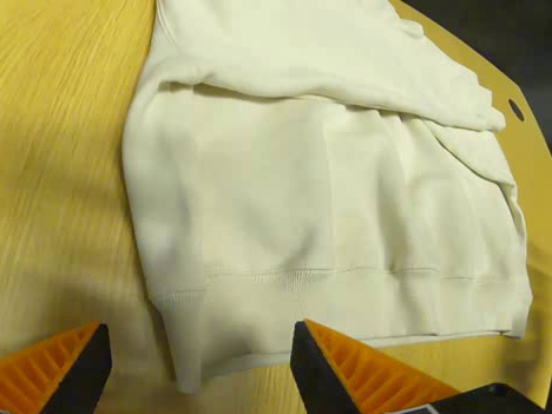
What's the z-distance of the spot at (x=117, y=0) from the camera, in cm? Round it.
23
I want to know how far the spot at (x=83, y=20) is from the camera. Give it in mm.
208
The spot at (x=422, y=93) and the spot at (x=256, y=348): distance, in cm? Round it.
33
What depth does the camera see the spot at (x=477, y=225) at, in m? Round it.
0.31
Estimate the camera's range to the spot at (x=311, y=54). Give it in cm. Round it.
29
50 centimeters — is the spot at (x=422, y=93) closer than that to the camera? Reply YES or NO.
YES
